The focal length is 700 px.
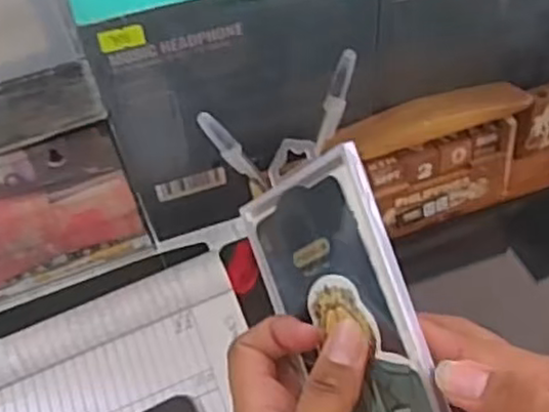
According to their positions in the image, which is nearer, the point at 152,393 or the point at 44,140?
the point at 44,140

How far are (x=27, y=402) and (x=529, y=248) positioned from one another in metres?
0.46

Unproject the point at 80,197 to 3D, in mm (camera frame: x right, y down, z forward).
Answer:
(-118, -6, 442)

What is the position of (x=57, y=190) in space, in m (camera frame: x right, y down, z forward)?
(-0.128, -0.010, 0.429)

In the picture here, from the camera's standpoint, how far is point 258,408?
1.036 ft

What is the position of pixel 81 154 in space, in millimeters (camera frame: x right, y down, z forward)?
(-110, -30, 413)

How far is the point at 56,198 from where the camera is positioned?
0.43 metres

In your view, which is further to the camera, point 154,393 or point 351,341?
point 154,393

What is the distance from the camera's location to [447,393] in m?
0.28

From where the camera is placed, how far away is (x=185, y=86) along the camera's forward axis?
1.317ft

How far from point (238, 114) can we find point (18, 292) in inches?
7.66

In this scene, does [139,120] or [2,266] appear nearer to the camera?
[139,120]

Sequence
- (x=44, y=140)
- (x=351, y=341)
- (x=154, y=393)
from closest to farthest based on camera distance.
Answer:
(x=351, y=341) → (x=44, y=140) → (x=154, y=393)

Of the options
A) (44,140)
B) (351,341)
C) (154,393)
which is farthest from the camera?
(154,393)

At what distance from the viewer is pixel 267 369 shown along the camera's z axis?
33.8 cm

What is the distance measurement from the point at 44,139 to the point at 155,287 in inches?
4.76

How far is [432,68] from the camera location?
44.5 centimetres

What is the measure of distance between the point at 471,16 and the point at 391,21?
0.06 meters

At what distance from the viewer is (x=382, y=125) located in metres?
0.45

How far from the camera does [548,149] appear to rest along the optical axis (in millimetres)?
509

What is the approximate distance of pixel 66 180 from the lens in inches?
16.72

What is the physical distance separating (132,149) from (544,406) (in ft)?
0.89

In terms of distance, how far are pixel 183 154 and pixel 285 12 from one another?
11.8cm
